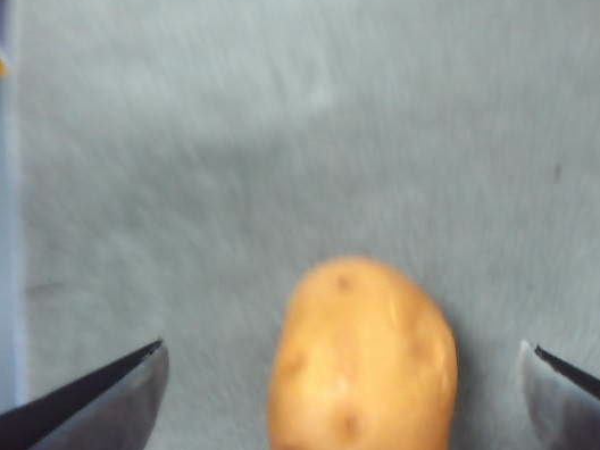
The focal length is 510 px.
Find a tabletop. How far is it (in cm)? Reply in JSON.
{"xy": [435, 132], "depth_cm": 26.0}
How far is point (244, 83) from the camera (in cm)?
27.6
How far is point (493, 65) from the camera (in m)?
0.278
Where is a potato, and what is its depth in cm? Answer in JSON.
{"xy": [363, 388], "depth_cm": 15.1}
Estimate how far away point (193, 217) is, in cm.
24.1
